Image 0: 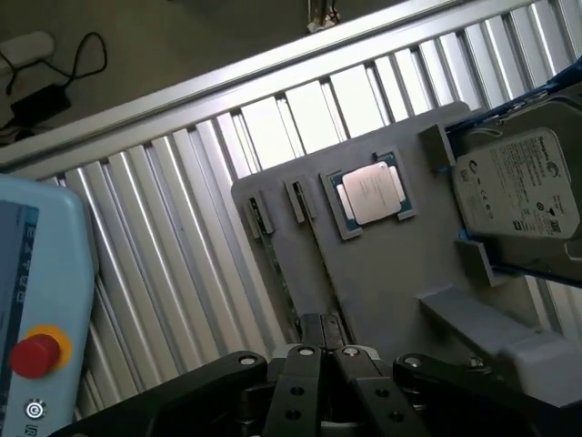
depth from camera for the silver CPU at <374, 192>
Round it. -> 28 centimeters from the camera.
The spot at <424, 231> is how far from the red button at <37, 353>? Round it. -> Roughly 31 centimeters.
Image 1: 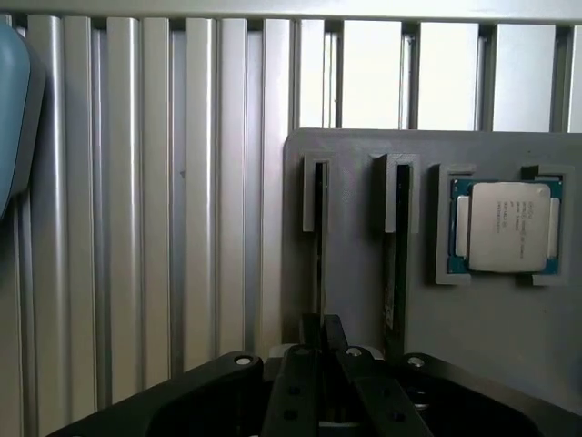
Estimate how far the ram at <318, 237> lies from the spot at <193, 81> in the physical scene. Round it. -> Just about 10 centimeters.
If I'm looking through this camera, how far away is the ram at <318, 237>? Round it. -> About 17 centimeters.
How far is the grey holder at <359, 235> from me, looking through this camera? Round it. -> It's about 18 centimeters away.
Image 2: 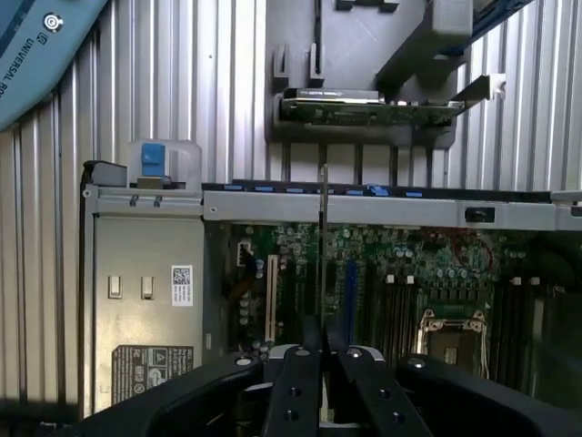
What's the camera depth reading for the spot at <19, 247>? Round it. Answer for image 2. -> Depth: 37 centimeters.
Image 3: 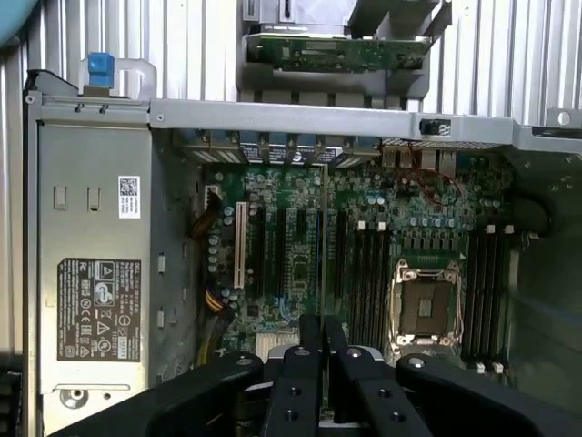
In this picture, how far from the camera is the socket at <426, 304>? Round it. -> Approximately 38 centimeters.
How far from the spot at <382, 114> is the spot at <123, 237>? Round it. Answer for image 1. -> About 15 centimeters apart.
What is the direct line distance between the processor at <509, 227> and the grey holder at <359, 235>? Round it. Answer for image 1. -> Just about 7 centimeters.
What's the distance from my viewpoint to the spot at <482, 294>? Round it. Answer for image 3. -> 39 centimeters, roughly.
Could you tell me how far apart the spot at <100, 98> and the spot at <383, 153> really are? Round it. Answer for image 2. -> Best guess: 31 centimeters.
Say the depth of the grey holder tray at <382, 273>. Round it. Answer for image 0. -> Roughly 30 centimeters from the viewpoint.
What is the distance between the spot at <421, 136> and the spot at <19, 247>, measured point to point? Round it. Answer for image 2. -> It's about 44 centimeters.
